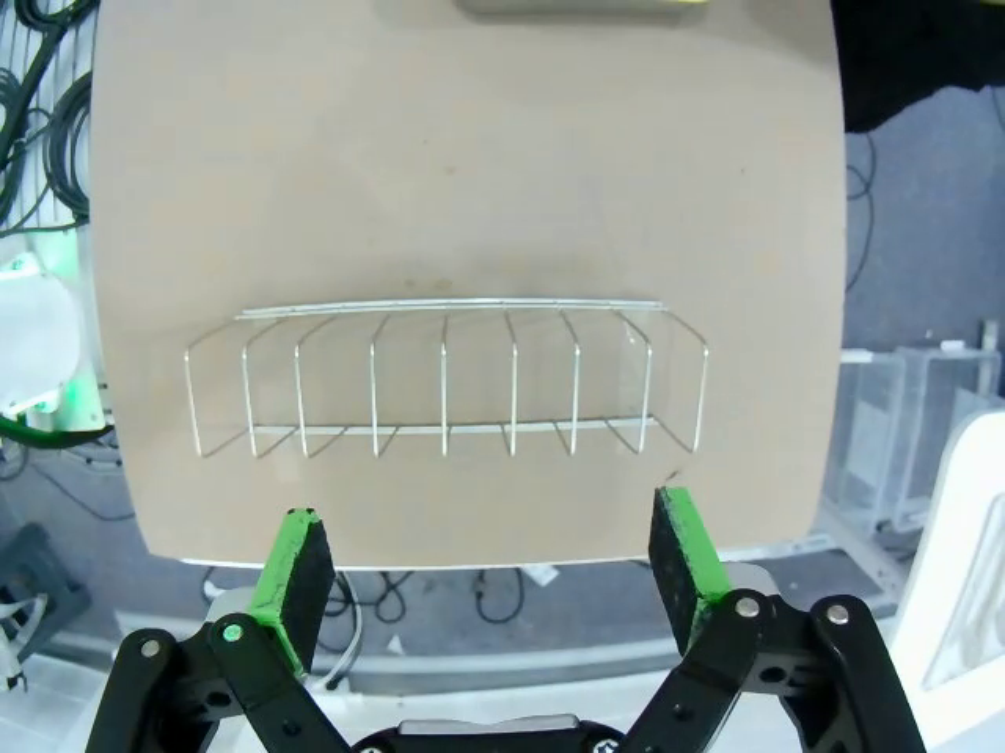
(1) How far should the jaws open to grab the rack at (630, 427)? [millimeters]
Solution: About 113 mm.
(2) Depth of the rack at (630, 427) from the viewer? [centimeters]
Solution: The depth is 41.7 cm.
